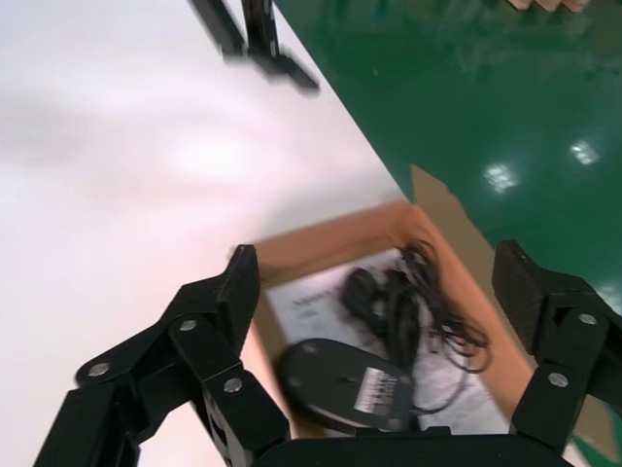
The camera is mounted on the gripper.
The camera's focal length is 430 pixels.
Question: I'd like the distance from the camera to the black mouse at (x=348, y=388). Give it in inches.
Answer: 11.5 inches

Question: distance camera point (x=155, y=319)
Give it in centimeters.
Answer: 32.6 centimeters

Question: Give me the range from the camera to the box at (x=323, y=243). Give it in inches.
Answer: 14.6 inches

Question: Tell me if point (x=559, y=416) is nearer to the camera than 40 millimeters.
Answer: nope

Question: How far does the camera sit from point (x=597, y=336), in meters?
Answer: 0.092 meters

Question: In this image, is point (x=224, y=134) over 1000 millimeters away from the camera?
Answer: nope

